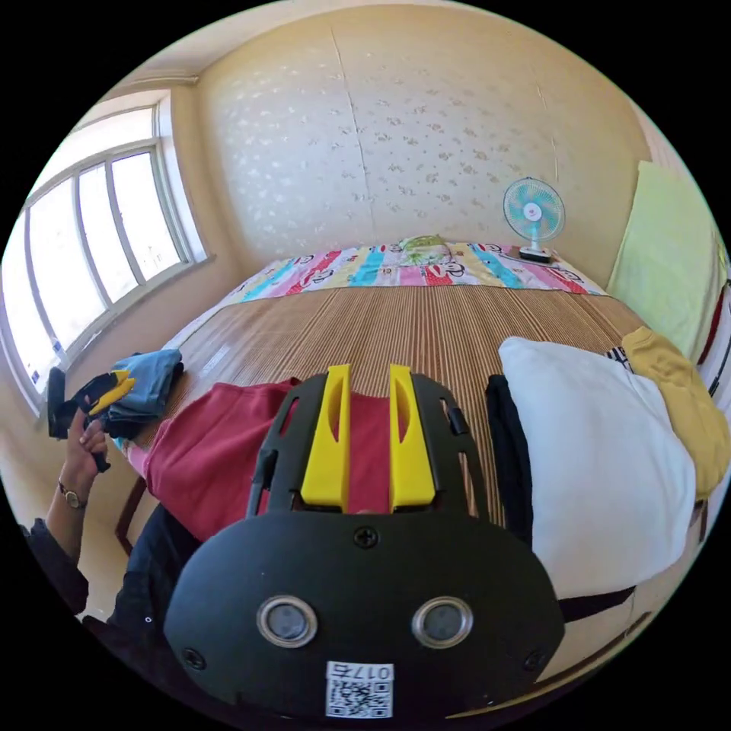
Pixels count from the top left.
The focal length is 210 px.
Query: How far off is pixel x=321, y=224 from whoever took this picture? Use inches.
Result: ~58 in
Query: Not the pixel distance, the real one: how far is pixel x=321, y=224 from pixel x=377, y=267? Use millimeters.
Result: ~800 mm
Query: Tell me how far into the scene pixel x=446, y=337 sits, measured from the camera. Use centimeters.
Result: ~56 cm
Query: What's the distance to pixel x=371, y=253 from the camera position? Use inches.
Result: ~54 in
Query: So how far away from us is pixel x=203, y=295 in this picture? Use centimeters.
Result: ~149 cm
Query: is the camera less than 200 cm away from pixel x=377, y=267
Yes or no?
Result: yes
